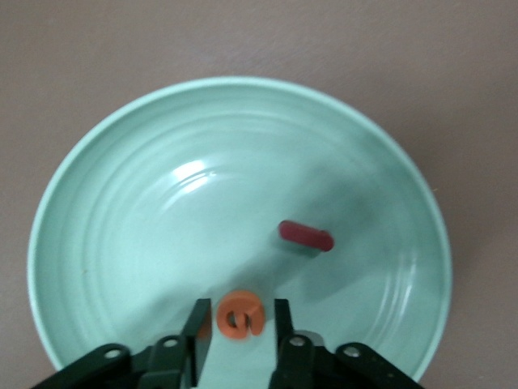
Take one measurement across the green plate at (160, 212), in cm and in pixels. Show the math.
Physical span ≈ 18.4 cm
Edges: (31, 232), (445, 232)
Span in pixels = 445 - 31 = 414 px
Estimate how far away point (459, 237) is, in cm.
16.8
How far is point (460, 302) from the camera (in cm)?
17.5
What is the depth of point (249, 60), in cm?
15.2
